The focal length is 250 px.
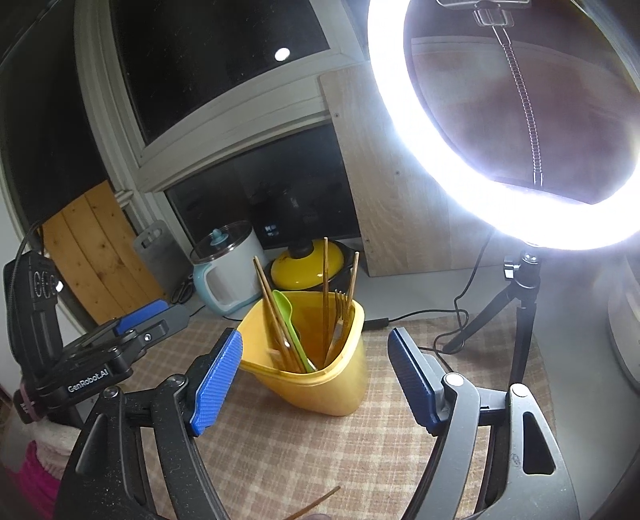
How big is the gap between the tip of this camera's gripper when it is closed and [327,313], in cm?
16.5

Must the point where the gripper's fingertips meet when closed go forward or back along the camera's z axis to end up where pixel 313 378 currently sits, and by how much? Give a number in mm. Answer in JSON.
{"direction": "forward", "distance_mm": 76}

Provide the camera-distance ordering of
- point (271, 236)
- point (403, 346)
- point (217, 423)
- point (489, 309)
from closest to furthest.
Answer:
1. point (403, 346)
2. point (489, 309)
3. point (217, 423)
4. point (271, 236)

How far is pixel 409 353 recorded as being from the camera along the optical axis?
0.095 meters

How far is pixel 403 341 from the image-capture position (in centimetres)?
10.3

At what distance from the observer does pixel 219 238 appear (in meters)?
0.540

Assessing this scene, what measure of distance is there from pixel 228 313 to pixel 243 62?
56.6 centimetres

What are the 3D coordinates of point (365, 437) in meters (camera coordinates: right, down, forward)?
(0.063, 0.217, 0.253)

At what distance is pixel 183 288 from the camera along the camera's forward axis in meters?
0.717

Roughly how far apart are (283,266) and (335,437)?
1.020 feet

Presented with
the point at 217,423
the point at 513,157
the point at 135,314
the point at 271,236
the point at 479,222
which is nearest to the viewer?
the point at 513,157

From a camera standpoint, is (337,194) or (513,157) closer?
(513,157)

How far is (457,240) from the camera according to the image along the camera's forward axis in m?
0.413

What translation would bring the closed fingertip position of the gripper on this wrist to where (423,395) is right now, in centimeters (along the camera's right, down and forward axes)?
(3.7, 1.0, -5.5)

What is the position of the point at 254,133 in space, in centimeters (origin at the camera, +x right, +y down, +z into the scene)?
(-12.7, -27.5, 44.8)

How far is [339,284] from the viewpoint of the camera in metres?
0.449

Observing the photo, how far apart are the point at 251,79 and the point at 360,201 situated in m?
0.339

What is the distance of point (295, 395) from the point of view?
0.263 m

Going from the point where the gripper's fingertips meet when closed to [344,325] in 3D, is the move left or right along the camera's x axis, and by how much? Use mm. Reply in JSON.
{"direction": "right", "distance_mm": 32}

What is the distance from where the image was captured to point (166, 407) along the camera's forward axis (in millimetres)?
60

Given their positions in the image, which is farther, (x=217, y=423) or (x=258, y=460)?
(x=217, y=423)

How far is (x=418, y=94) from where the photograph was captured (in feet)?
0.489

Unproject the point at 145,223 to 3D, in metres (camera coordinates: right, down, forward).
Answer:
(-0.558, -0.141, 0.660)

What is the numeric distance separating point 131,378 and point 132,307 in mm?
214

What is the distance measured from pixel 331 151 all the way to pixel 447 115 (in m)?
0.382

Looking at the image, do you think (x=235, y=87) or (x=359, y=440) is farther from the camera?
(x=235, y=87)

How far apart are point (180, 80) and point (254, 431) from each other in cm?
76.2
